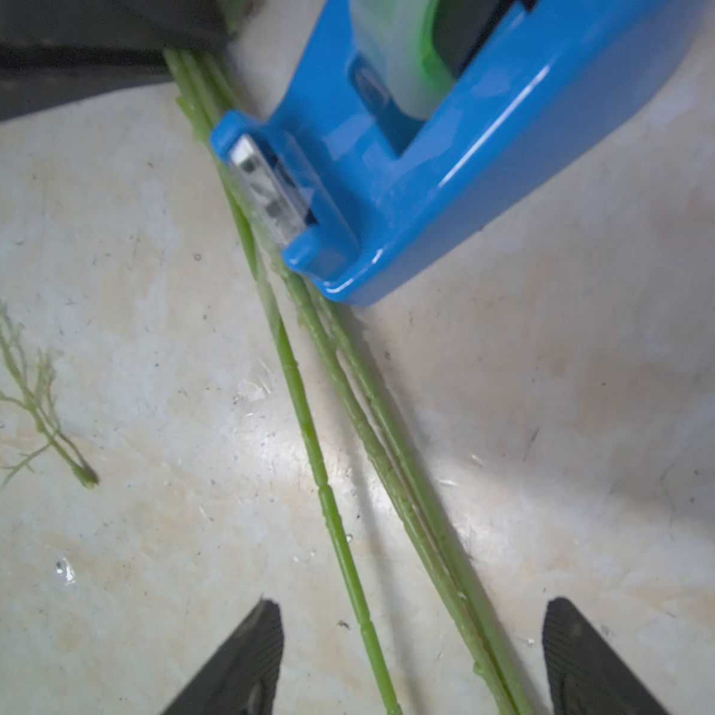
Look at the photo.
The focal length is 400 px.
how far is the hand from the loose green sprig seen at (30, 397) at the finger tips
0.206 m
how far is the hand from the pale roll seen at (393, 56) at the finger tips
0.109 m
how far is the hand from the blue dispenser seen at (438, 186) at the finger tips
0.090 m
